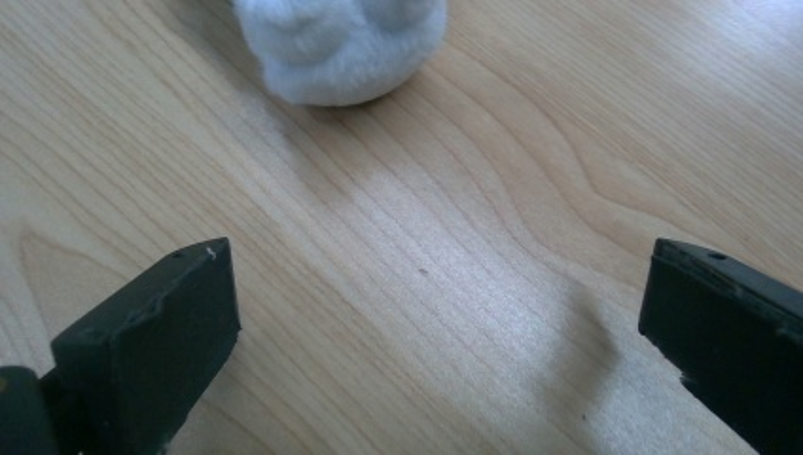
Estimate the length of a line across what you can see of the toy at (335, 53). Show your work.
Actual span ≈ 4.4 cm
Opposite edges: (254, 53), (430, 53)
Span in the image = 430 - 254 = 176 px
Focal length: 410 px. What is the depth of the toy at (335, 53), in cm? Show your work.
Depth = focal length · actual span / span in the image = 410 · 4.4 / 176 = 10.3 cm
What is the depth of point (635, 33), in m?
0.145
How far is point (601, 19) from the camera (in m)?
0.147
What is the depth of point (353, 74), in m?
0.101
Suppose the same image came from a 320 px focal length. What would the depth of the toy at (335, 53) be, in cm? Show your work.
Depth = focal length · actual span / span in the image = 320 · 4.4 / 176 = 8.0 cm
